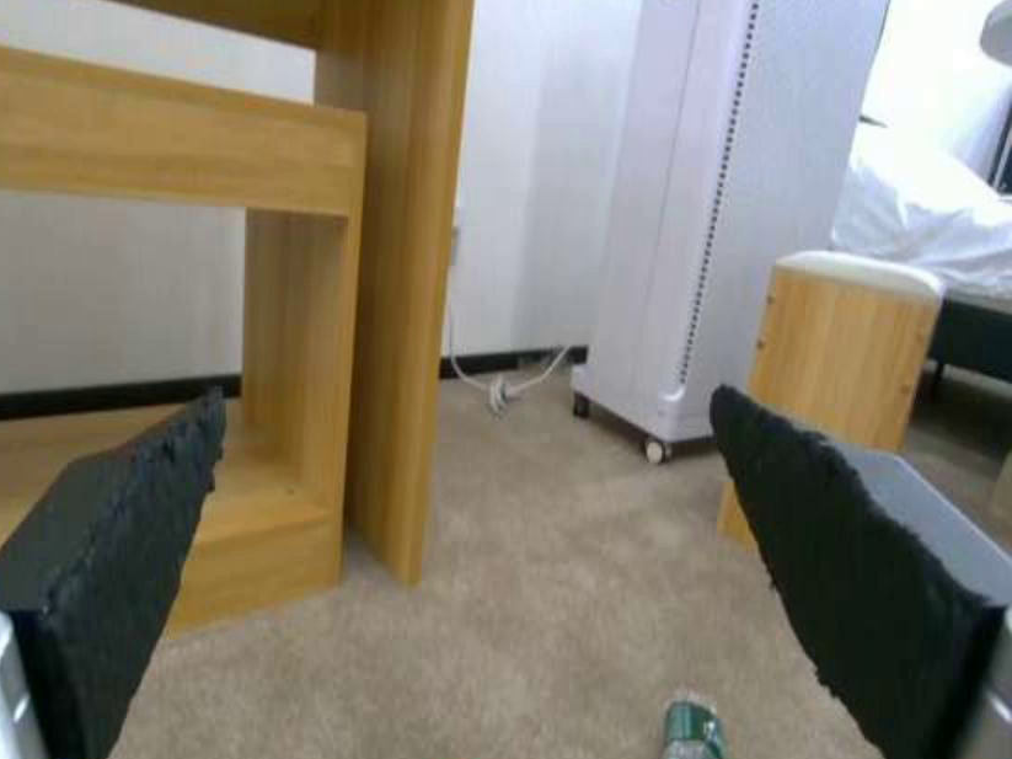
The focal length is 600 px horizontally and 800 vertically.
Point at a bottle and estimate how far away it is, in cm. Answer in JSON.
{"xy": [692, 751], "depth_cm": 65.1}
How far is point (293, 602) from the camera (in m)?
0.86
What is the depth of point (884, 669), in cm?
8.2
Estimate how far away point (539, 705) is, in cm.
75.9
